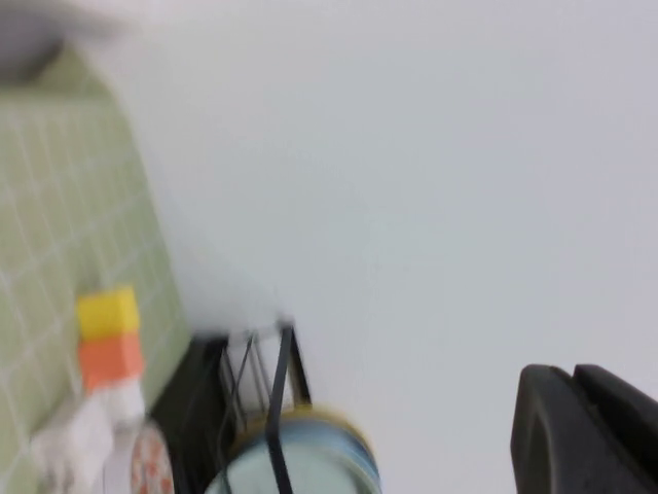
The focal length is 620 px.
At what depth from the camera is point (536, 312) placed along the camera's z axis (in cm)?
78.6

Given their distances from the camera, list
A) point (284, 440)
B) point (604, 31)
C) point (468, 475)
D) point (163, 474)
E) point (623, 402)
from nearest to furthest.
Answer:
1. point (623, 402)
2. point (163, 474)
3. point (284, 440)
4. point (604, 31)
5. point (468, 475)

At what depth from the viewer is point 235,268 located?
0.789 m

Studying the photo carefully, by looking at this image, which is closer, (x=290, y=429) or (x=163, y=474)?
(x=163, y=474)

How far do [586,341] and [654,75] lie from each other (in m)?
0.327

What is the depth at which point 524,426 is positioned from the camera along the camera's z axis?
0.107 metres

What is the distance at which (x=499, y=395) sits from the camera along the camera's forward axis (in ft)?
2.653

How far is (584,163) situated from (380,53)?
0.904 ft

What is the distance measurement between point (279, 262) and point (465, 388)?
0.957 ft

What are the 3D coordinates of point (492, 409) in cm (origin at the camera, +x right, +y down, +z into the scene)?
(21.8, 20.0, 81.2)

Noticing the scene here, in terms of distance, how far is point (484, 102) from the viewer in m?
0.742

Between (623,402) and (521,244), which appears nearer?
(623,402)

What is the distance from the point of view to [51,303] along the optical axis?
1.526 ft

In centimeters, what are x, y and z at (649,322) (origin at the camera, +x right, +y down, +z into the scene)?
(40.4, 8.3, 78.0)

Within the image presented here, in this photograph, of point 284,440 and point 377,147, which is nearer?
point 284,440

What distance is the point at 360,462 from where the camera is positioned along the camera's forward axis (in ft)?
2.117

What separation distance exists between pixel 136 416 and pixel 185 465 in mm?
117

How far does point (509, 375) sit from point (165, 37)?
597 mm

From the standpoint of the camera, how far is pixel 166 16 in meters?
0.739

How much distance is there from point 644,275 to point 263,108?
1.667 ft

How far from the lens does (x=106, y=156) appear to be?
2.104 ft

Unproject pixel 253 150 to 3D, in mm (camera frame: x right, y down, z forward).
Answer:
(-88, -129, 763)

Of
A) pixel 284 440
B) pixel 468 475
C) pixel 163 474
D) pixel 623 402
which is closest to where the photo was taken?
pixel 623 402
